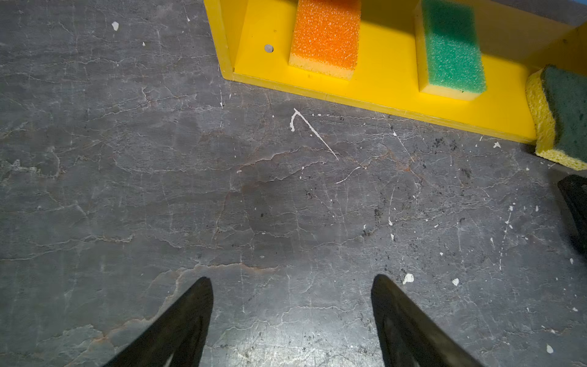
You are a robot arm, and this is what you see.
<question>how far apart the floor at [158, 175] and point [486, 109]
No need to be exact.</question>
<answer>I get 37 cm.</answer>
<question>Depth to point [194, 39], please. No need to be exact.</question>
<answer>22 cm or so.</answer>
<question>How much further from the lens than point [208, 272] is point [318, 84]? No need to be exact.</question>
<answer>Approximately 5 cm.</answer>
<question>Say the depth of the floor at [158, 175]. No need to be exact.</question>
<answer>Depth: 19 cm.</answer>
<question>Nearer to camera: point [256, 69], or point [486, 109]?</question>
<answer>It's point [256, 69].</answer>
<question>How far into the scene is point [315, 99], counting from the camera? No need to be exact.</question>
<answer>23 cm from the camera.</answer>
